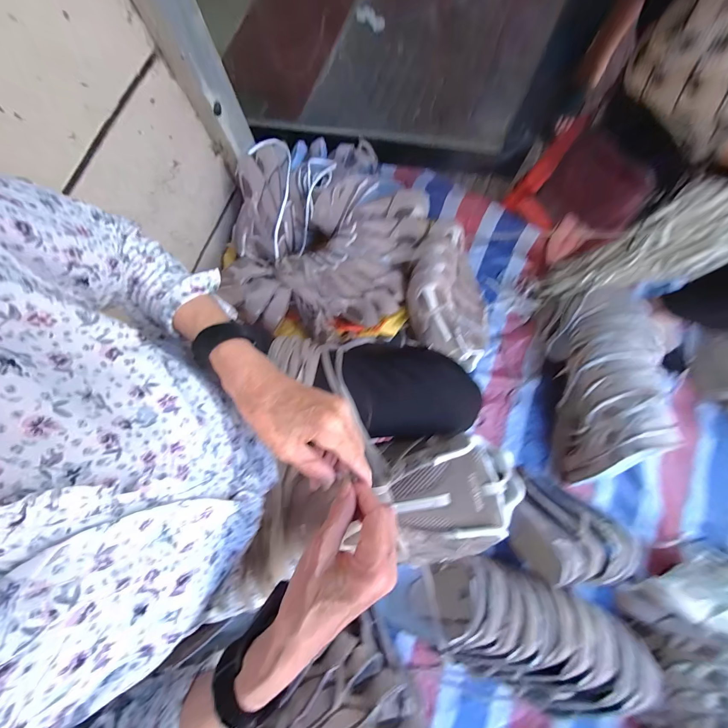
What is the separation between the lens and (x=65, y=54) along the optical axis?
1.371ft

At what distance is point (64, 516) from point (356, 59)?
1442 mm

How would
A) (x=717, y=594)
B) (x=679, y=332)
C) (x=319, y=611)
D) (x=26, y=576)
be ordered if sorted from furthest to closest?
(x=679, y=332)
(x=717, y=594)
(x=319, y=611)
(x=26, y=576)

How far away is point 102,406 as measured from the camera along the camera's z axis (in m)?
0.20

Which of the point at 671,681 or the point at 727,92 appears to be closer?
the point at 727,92

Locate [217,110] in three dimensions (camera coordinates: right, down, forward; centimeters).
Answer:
(-29.7, -51.6, 63.0)

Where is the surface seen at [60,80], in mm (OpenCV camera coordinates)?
(-412, -385, 420)

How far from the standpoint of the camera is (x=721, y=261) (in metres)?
0.58

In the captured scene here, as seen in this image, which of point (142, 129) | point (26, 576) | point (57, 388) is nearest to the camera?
point (26, 576)

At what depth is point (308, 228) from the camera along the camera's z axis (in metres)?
0.79

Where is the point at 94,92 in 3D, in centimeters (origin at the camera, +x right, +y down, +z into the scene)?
(-40.3, -40.7, 46.4)

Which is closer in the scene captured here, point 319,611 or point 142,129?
point 319,611

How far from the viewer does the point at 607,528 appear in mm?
634

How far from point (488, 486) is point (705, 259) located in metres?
0.65

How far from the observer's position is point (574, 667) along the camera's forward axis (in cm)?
60.1

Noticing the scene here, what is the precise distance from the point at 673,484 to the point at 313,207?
3.768 ft

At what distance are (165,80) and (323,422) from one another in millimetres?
711

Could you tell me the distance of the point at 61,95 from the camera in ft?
1.40

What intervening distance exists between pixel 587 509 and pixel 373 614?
1.704ft

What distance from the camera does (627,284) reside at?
0.71 metres

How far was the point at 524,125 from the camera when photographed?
1027mm

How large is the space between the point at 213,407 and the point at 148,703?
10.40 inches

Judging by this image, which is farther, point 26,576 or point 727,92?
point 727,92
